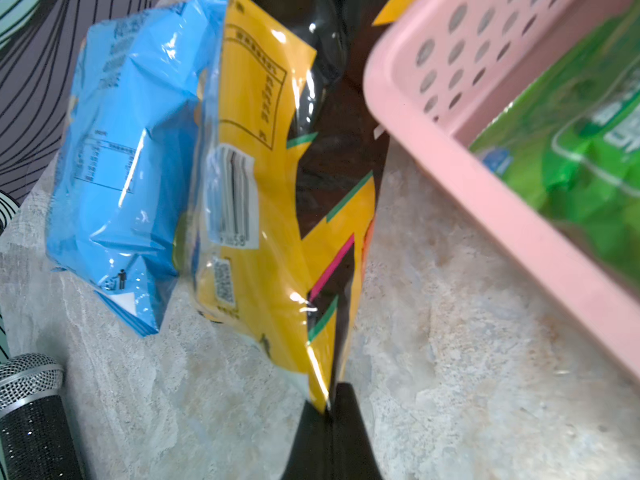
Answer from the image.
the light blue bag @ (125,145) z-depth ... 16.4 centimeters
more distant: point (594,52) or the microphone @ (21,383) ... the microphone @ (21,383)
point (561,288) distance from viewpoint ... 6.4 centimeters
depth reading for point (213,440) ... 19.7 centimeters
